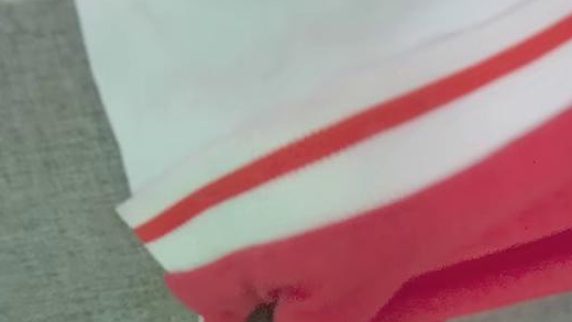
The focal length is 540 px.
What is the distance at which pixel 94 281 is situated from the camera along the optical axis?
12.0cm

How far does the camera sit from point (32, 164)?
4.49 inches

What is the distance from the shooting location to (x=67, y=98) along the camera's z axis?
112 millimetres

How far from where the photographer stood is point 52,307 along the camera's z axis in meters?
0.12

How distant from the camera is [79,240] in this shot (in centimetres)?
11.7

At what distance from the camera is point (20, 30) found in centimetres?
11.0
